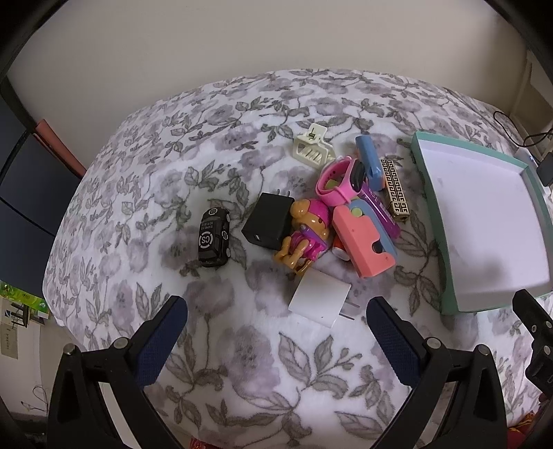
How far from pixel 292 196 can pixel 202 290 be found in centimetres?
14.8

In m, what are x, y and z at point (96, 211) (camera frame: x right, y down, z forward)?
(-0.397, -0.058, 0.343)

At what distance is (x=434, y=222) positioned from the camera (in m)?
0.183

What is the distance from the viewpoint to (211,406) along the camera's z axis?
16.1 cm

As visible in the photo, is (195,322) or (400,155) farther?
(400,155)

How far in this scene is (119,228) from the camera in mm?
294

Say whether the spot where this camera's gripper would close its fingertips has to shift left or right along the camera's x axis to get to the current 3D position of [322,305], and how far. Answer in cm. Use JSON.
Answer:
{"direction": "right", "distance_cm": 3.9}

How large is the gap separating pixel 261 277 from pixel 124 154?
0.490 metres

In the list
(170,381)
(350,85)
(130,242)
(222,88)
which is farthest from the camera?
(222,88)

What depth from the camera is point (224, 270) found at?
22.4cm

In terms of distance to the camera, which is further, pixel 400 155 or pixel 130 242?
pixel 130 242

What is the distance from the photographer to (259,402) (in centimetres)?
15.8

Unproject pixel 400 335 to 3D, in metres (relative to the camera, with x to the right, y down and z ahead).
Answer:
(0.052, 0.041, 0.071)

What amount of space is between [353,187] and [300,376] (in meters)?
0.174

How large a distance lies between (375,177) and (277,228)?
116 mm

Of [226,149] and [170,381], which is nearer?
[170,381]

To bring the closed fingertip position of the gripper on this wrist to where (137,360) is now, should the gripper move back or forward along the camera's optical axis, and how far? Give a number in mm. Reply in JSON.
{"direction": "back", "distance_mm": 74}

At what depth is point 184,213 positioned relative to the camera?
10.64 inches

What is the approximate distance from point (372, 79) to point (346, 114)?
18.1 centimetres

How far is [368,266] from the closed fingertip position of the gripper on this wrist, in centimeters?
8.0

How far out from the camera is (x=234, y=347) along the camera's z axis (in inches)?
7.36

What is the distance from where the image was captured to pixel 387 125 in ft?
0.841

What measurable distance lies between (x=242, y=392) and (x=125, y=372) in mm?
159

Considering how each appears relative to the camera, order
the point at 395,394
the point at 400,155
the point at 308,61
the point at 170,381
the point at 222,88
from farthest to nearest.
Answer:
the point at 222,88 > the point at 308,61 > the point at 400,155 > the point at 170,381 > the point at 395,394

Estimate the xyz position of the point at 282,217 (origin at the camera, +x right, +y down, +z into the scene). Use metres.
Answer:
(0.007, -0.020, 0.205)

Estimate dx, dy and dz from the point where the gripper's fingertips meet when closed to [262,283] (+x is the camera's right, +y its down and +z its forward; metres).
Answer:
(-0.013, 0.011, 0.079)

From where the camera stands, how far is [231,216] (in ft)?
0.826
